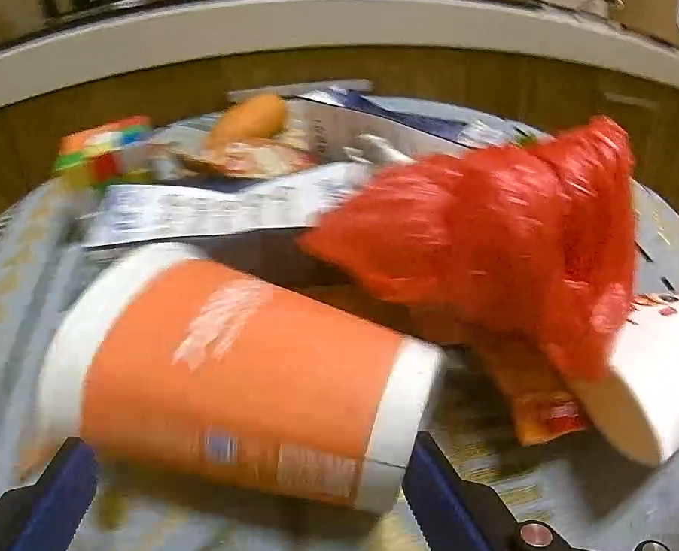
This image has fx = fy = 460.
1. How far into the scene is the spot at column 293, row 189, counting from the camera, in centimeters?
22.8 cm
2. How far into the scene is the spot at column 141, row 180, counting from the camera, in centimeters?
25.2 cm
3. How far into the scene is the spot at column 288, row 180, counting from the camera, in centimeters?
23.5 cm
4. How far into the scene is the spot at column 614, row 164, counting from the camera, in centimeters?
13.1 cm
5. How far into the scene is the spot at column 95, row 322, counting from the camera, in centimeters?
13.5 cm
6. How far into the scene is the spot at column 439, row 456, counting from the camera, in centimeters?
10.2 cm
